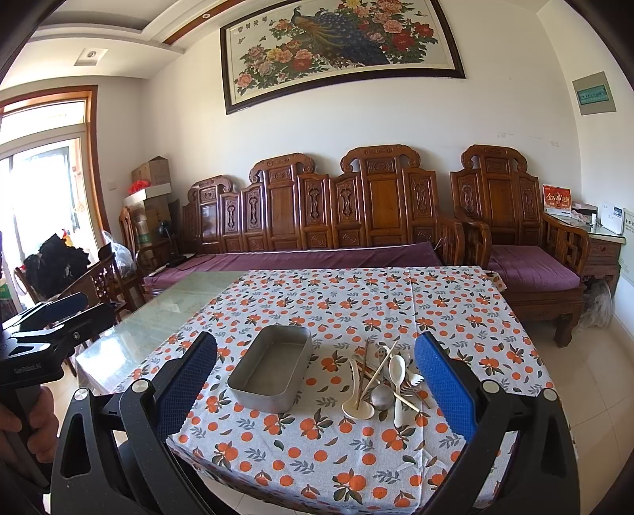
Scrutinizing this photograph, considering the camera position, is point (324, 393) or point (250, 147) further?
point (250, 147)

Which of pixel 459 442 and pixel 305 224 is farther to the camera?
pixel 305 224

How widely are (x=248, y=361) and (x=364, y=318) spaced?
32.0cm

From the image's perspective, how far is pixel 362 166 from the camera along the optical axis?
1.477 meters

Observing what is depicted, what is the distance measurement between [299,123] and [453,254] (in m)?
1.330

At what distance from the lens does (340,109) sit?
1.410 m

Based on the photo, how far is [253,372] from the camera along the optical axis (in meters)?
0.489

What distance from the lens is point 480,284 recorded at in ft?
2.234

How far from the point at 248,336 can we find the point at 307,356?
8.37 inches

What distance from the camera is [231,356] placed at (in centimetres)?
55.0

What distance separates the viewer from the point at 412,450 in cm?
27.2

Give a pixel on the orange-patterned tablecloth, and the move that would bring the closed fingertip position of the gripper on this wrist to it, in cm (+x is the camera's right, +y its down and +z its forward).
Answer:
(357, 301), offset (12.4, 6.6, 59.4)

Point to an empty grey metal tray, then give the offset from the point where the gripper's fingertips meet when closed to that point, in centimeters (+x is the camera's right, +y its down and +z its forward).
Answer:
[270,367], offset (-10.1, 18.5, 37.7)

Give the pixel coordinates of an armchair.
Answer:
(527,254)

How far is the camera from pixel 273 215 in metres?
1.737

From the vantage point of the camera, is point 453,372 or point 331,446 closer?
point 453,372

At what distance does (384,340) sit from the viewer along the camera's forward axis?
535 millimetres

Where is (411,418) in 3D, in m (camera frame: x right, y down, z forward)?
(0.161, 0.253, 0.330)

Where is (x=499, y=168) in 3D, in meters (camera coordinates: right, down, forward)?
(1.197, -0.642, 1.159)

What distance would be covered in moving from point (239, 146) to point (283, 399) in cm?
187.1
